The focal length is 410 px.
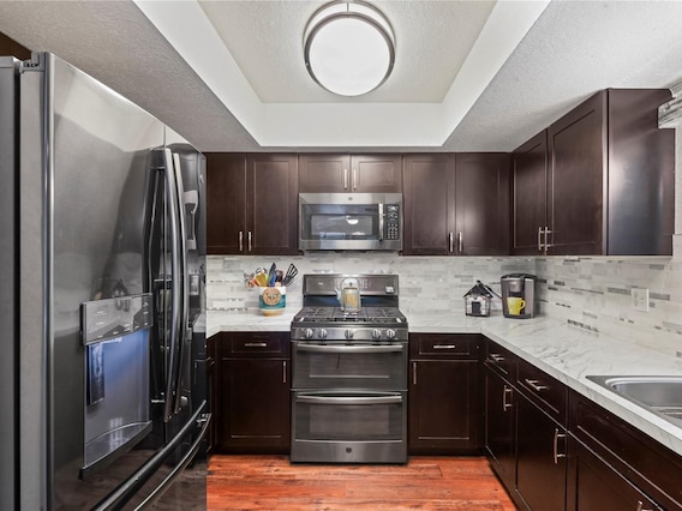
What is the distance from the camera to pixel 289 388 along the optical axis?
2.74m

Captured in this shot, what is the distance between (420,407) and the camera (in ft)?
8.89

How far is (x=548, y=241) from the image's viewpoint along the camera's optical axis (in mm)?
2382

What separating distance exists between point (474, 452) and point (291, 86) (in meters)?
2.73

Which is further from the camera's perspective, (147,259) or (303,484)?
(303,484)

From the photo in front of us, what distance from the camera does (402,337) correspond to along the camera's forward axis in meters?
2.68

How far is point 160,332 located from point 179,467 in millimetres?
501

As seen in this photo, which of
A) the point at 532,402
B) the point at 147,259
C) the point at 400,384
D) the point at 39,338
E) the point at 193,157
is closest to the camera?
the point at 39,338

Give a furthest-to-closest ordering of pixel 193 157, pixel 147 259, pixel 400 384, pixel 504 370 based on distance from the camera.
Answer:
pixel 400 384
pixel 504 370
pixel 193 157
pixel 147 259

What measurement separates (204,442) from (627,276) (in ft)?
7.33

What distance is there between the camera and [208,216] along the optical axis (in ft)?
10.2

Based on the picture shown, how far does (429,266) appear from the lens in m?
3.33

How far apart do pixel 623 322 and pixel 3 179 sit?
263 cm

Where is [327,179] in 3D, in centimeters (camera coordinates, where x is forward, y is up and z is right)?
(308, 58, -10)

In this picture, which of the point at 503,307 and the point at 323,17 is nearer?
the point at 323,17

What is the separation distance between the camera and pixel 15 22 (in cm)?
141

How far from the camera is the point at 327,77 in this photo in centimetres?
172

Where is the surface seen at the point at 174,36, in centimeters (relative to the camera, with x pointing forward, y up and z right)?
(156, 83, -63)

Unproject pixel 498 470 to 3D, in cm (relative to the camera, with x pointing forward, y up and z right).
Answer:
(239, -129, 94)

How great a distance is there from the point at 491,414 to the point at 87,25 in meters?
2.77

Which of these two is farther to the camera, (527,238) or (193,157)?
(527,238)

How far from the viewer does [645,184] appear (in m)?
1.81

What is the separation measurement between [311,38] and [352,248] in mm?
1615
